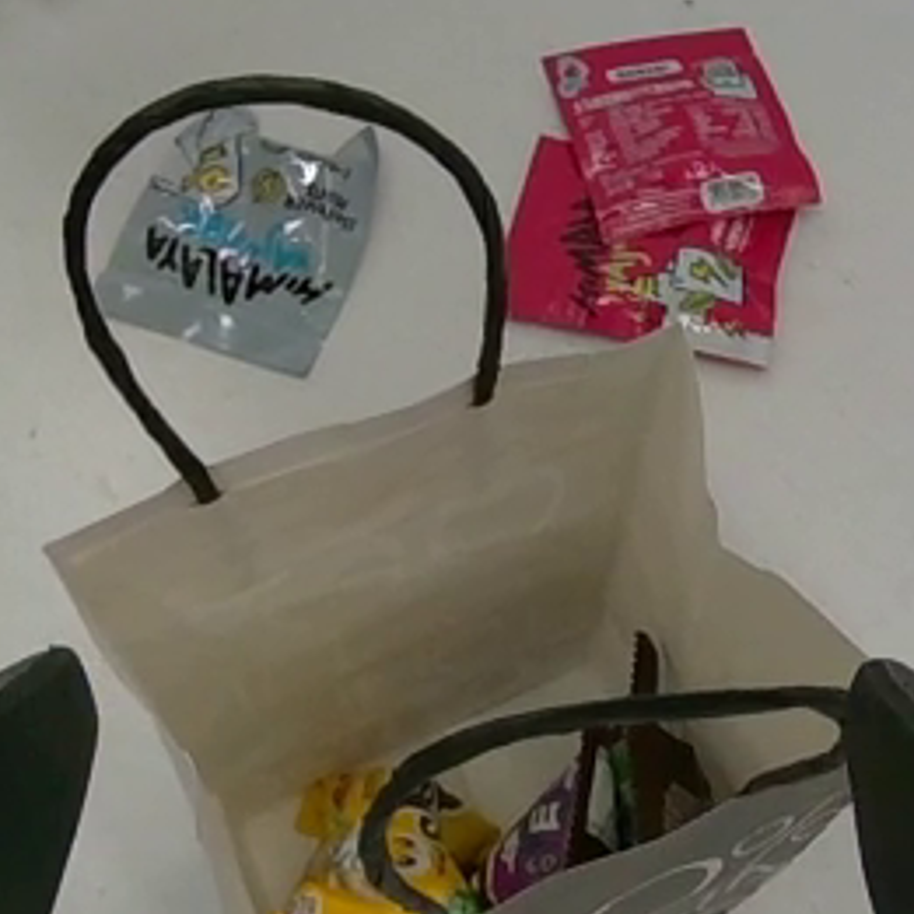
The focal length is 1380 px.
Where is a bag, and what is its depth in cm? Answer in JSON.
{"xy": [372, 586], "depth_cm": 31.9}
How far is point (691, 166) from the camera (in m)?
0.539
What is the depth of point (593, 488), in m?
0.321
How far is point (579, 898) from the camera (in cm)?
24.6
